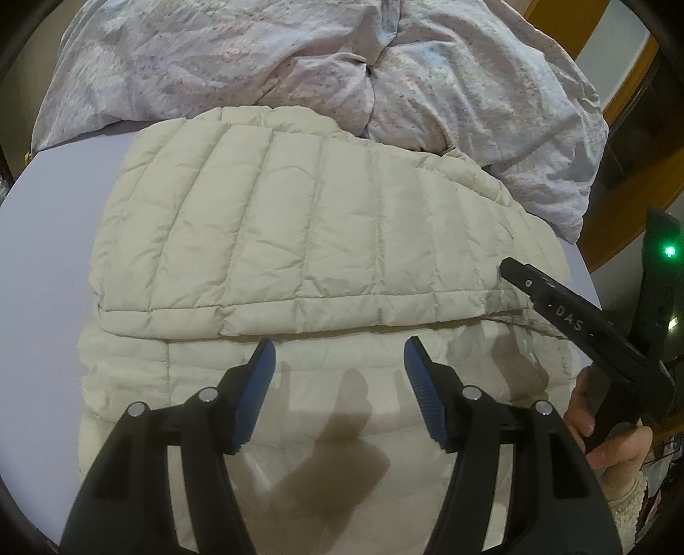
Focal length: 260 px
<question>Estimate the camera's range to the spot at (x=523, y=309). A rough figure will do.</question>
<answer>around 218 mm</answer>
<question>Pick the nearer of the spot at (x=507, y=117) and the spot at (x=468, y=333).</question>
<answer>the spot at (x=468, y=333)</answer>
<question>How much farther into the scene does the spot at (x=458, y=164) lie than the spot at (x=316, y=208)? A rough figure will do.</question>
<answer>around 136 mm</answer>
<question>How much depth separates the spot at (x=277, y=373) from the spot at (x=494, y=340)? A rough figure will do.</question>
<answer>around 57 mm</answer>
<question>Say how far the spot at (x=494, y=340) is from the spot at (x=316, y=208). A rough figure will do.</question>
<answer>around 182 mm</answer>
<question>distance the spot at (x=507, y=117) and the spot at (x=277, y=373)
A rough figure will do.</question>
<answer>around 438 mm</answer>
